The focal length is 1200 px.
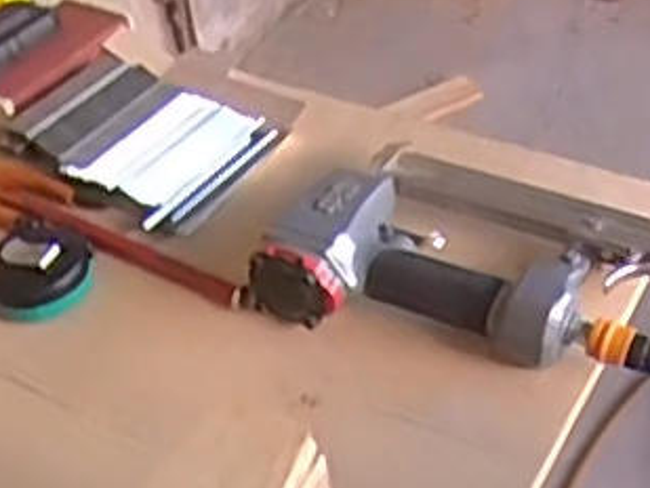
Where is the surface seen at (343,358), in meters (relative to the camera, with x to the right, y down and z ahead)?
(0.012, 0.070, 0.733)

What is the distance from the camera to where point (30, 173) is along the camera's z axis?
2.868 feet

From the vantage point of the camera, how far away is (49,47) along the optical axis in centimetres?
96.8

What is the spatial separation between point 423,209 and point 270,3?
125.3cm

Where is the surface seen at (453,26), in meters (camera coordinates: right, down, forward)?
(0.212, -0.361, 1.969)

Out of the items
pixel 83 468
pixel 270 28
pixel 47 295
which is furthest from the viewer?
pixel 270 28

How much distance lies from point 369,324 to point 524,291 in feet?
0.338

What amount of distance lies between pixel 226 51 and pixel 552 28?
526mm

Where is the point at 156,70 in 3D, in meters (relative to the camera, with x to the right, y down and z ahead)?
(-0.132, -0.138, 0.966)

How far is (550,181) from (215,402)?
0.899ft

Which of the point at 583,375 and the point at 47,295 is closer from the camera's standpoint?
the point at 583,375

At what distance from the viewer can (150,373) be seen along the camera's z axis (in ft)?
2.432

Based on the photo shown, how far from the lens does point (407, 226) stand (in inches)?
31.48

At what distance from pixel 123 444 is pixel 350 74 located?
4.540ft

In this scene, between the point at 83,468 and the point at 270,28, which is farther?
the point at 270,28

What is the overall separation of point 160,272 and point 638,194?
0.322m

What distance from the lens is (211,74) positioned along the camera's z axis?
95.1 cm

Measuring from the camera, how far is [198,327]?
0.764m

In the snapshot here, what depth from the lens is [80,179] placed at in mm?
868

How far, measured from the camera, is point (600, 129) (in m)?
1.863

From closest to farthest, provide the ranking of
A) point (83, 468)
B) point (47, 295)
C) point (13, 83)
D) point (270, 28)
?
point (83, 468)
point (47, 295)
point (13, 83)
point (270, 28)

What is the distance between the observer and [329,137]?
874 mm
